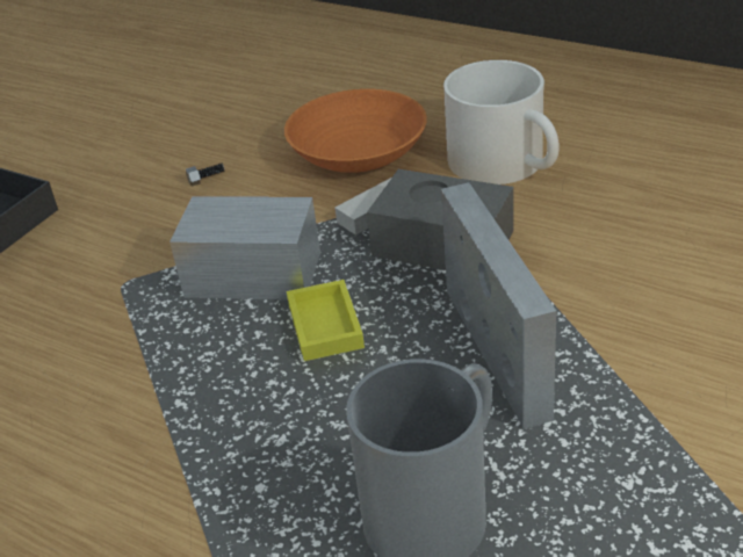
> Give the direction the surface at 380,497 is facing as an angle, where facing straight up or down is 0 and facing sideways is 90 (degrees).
~90°
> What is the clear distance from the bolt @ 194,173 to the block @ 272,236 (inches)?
~4.2 in
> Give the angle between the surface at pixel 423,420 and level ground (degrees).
~90°
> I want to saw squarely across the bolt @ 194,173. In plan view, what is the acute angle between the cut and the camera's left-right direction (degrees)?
~70°
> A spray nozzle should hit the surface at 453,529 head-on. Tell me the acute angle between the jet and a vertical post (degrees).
~90°
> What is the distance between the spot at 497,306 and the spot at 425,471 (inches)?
~6.6 in
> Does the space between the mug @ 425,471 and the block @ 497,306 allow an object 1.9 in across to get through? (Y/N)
N
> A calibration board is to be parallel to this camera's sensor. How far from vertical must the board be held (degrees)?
~38°
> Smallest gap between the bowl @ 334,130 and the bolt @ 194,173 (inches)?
~2.6 in
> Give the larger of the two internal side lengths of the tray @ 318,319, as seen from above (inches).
~2.4 in
